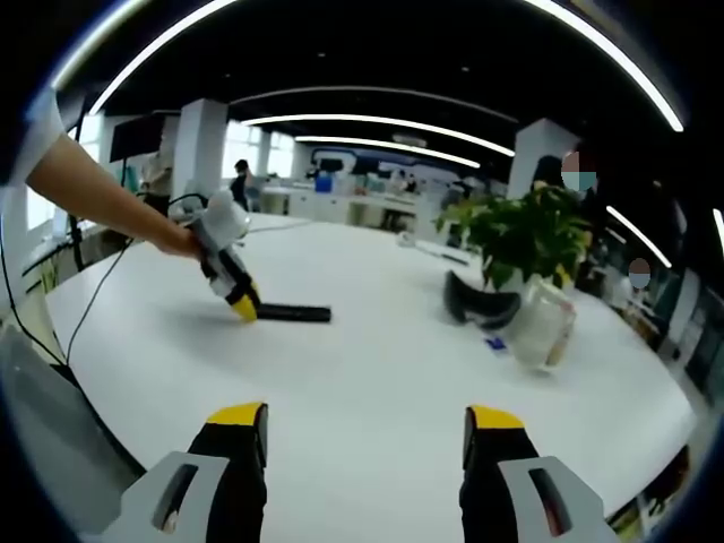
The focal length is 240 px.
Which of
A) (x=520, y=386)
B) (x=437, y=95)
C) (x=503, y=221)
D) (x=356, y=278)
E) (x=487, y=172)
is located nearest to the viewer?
(x=520, y=386)

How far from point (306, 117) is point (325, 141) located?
0.907m

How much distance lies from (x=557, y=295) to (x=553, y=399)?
0.178 metres

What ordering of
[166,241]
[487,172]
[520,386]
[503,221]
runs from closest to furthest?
[166,241] < [520,386] < [503,221] < [487,172]

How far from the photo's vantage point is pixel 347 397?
27.1 cm

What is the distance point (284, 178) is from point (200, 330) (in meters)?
5.285

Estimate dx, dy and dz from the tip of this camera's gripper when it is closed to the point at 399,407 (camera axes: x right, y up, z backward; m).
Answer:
(0.033, -0.084, -0.138)

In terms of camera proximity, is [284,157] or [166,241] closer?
[166,241]

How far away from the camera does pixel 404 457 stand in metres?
0.204

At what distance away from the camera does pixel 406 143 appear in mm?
4494

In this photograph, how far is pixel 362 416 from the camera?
0.248 m

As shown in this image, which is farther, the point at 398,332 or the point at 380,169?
the point at 380,169

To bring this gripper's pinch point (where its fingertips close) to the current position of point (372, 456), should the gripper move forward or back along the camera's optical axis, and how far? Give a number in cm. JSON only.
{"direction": "forward", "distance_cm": 7.6}

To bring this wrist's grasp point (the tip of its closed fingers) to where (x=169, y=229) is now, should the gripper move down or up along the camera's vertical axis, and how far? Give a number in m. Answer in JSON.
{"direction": "up", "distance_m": 0.151}

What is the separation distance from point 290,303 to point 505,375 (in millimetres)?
409

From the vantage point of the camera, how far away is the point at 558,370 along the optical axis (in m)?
0.349

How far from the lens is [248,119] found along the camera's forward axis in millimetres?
3691

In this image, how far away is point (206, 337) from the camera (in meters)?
0.309

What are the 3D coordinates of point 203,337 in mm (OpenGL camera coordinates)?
(-250, -69, -308)

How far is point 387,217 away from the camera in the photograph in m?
4.580

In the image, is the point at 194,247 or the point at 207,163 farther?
the point at 207,163

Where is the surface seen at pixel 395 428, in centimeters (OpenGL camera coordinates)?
(3.6, -15.3, -23.9)

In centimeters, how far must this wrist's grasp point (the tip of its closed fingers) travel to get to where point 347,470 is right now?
13.1

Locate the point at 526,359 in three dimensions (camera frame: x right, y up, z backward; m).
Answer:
(0.301, -0.122, -0.357)

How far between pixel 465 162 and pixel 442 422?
220.59 inches

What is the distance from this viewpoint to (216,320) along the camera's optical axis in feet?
1.151

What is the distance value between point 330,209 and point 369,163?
287.2cm
